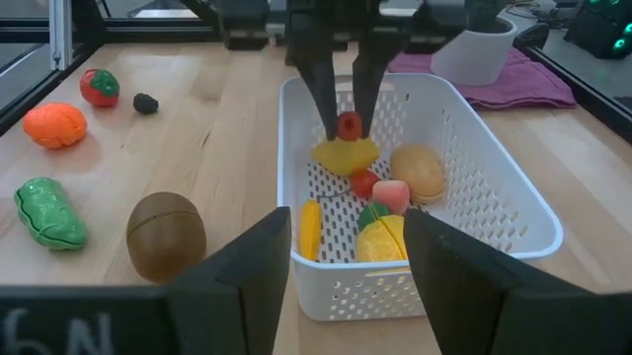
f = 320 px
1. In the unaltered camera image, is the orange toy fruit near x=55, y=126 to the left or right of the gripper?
left
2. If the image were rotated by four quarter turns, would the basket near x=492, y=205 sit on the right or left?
right
